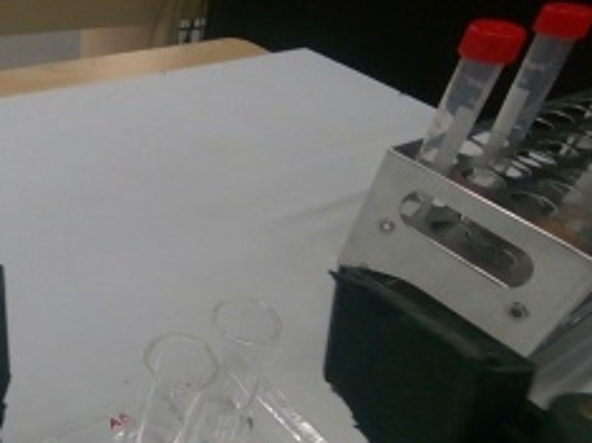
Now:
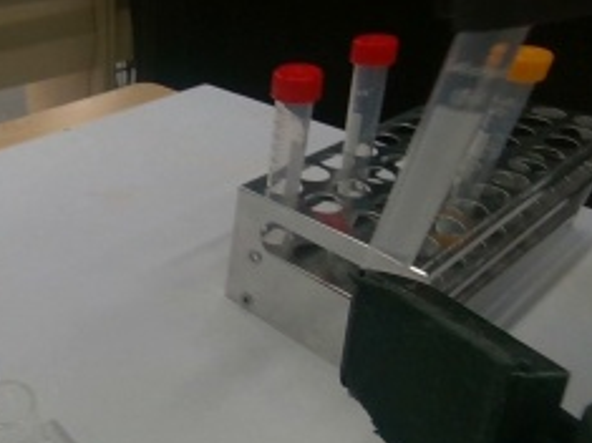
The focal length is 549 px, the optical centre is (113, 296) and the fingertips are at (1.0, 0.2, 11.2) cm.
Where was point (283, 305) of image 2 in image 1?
[412, 278]
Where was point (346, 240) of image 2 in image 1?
[508, 218]
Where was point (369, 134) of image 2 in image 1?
[529, 113]
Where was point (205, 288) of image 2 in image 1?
[315, 252]
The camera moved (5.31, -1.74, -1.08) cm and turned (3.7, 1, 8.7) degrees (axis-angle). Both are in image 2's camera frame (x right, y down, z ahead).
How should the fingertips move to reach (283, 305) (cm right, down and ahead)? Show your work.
Same point in image 1: (412, 278)
Lens distortion: small
Without the rotation = (412, 278) rotated by (-3.7, -1, -8.7) degrees = (396, 270)
Disparity in x = 396 − 283 = 113 px
Pixels from centre = 396 − 113 = 283 px
Depth = (focal length × move right − pixels from centre × move ahead) ÷ disparity = (549 × 5.31 − 283 × (-1.08)) ÷ 113 = (2915.19 − (-305.64)) ÷ 113 = 3220.83 ÷ 113 = 28.5 cm
Right of the camera = (x − centre x) × depth ÷ focal length = (283 − 113) × 28.5 ÷ 549 = 8.8 cm
Down from the camera = (y − centre y) × depth ÷ focal length = (305 − 296) × 28.5 ÷ 549 = 0.5 cm
From the fingertips = (right, down, depth) − fingertips = (8.8, 0.5, 28.5) − (1.0, 0.2, 11.2) = (7.8, 0.3, 17.3) cm
Between the fingers? no
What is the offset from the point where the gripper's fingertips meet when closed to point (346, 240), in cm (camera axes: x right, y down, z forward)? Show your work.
Same point in image 1: (508, 218)
Lens distortion: small
Without the rotation = (508, 218) rotated by (-3.7, -1, -8.7) degrees = (476, 198)
Disparity in x = 476 − 346 = 130 px
Pixels from centre = 476 − 113 = 363 px
Depth = (focal length × move right − pixels from centre × move ahead) ÷ disparity = (549 × 5.31 − 363 × (-1.08)) ÷ 130 = (2915.19 − (-392.04)) ÷ 130 = 3307.23 ÷ 130 = 25.4 cm
Right of the camera = (x − centre x) × depth ÷ focal length = (346 − 113) × 25.4 ÷ 549 = 10.8 cm
Down from the camera = (y − centre y) × depth ÷ focal length = (240 − 296) × 25.4 ÷ 549 = -2.6 cm
From the fingertips = (right, down, depth) − fingertips = (10.8, -2.6, 25.4) − (1.0, 0.2, 11.2) = (9.8, -2.8, 14.2) cm
Between the fingers? no
